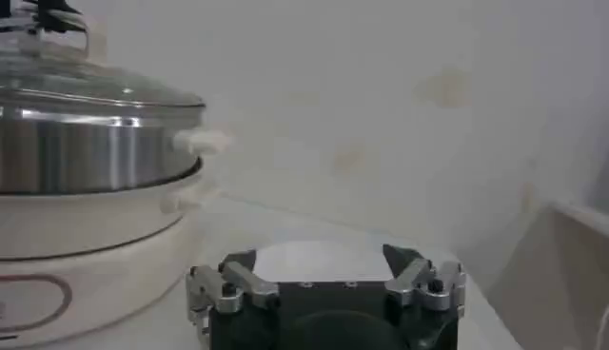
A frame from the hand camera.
Prompt: Depth to the steamer at <87, 144>, please. [centimeters]
Response: 23.6

Prompt: Check whether the distance from the camera to the spot at <122, 176> exceeds 20 centimetres. Return a boolean.
Response: true

Prompt: Tell me how far into the scene the spot at <431, 102> sits, measured from the camera. [centimeters]
Response: 60.1

Prompt: what depth is the spot at <12, 204> at
[centimeters]
Response: 22.4

